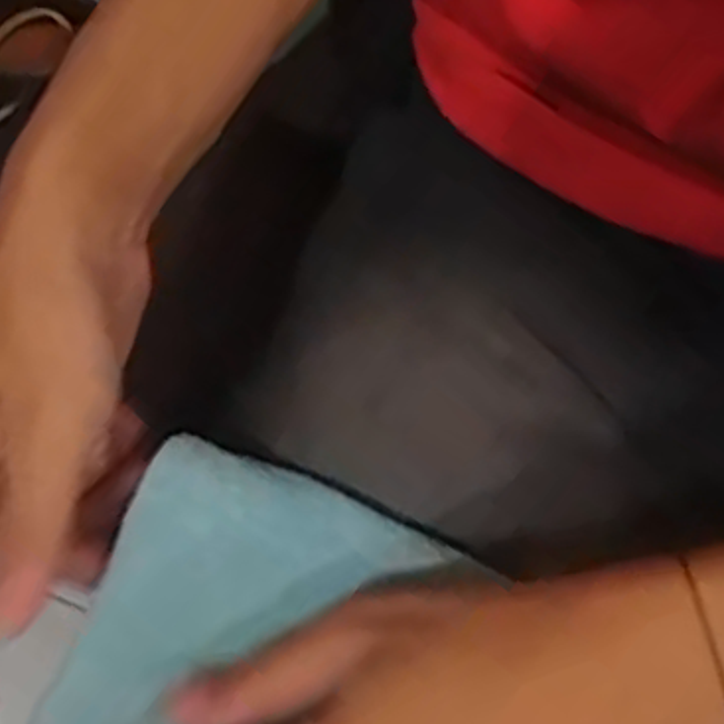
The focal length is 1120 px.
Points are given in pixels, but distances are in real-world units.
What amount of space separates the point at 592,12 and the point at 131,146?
14.3 centimetres

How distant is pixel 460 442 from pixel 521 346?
36mm

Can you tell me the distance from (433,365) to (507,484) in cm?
4.3

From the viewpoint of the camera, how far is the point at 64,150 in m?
0.32

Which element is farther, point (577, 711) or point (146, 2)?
point (146, 2)

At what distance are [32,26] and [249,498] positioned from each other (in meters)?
0.27

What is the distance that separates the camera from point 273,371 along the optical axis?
1.313 feet

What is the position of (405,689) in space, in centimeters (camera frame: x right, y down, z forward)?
(1.0, 7.8, 27.6)

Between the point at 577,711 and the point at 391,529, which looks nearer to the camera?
the point at 577,711

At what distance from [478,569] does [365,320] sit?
8.9 cm

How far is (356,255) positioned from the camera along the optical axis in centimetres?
38.9

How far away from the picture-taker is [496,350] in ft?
1.17

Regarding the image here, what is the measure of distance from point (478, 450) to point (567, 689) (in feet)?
0.33

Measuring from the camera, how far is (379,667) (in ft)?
0.93

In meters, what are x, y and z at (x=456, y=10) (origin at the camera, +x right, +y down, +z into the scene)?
(0.034, -0.126, 0.394)

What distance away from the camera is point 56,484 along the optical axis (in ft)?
1.03

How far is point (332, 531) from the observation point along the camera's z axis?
0.34 m

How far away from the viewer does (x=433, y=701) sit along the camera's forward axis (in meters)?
0.27

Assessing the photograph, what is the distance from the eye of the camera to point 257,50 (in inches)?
14.07

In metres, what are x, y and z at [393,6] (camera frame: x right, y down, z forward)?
(0.014, -0.163, 0.506)
